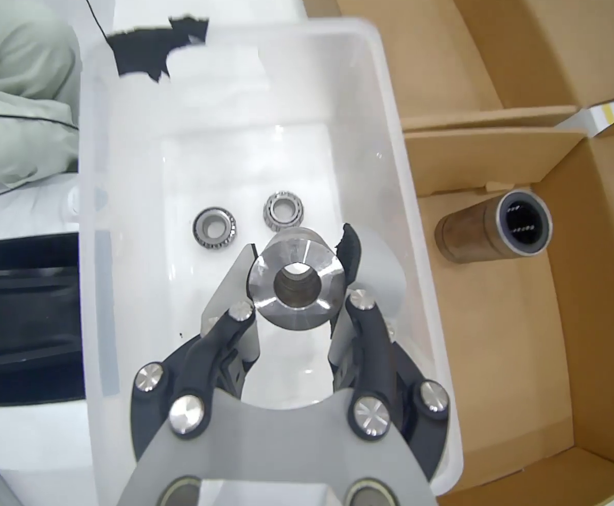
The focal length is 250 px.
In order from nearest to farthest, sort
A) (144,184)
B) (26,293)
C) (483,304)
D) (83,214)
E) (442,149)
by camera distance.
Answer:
(83,214)
(442,149)
(144,184)
(483,304)
(26,293)

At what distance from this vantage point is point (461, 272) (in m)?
0.246

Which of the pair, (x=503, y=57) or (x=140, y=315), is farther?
(x=503, y=57)

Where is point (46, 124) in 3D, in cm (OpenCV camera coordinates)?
(-49.5, -24.5, 39.8)

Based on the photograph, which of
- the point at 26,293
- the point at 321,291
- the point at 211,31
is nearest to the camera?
the point at 321,291

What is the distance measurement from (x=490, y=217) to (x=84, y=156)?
27.1cm

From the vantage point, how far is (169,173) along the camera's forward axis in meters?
0.226

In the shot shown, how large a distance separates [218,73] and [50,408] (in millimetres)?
596

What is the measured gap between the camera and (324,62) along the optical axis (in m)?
0.180

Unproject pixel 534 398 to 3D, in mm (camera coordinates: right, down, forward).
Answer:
(226, 145, 240)

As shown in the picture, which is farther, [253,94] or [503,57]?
[503,57]

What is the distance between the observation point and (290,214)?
22.7 centimetres

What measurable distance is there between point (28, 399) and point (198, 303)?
1.573 feet

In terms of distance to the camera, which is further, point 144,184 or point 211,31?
point 144,184

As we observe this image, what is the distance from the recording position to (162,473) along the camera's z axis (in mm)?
48

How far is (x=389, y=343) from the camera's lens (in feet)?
0.251

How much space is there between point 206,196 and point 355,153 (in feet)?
0.465

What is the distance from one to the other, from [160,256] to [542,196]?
0.389 meters

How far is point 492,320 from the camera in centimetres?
24.4

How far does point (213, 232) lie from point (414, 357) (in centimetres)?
18.4

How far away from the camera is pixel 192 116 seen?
213 mm

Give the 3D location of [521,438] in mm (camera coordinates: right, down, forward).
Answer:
(211, 183, 234)

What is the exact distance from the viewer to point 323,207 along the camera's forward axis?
239 millimetres
